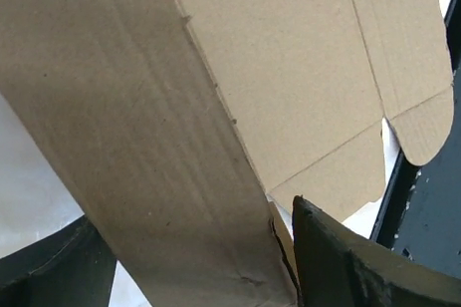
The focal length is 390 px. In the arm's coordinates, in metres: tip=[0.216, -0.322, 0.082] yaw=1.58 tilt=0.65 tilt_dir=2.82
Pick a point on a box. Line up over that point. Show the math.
Box: at (193, 69)
Spot straight below the gripper: (204, 210)
Error right in the picture ≈ -0.010 m
Error up in the picture ≈ 0.053 m
Picture right, in the arm's axes = (cos(yaw), sin(yaw)) = (cos(1.58), sin(1.58)) = (-0.009, 1.000)
Picture up, in the arm's axes = (-sin(yaw), cos(yaw)) = (-1.000, -0.009)
Move = error right × picture right + error up × picture up = -0.010 × (-0.009, 1.000) + 0.053 × (-1.000, -0.009) = (-0.053, -0.010) m
Goal = tip + move = (0.216, -0.322) + (-0.053, -0.010) = (0.163, -0.332) m
Length of the move = √((-0.053)² + (-0.010)²) = 0.054 m
Lined up before the move (within 0.02 m)? 0.054 ≥ 0.02, so no
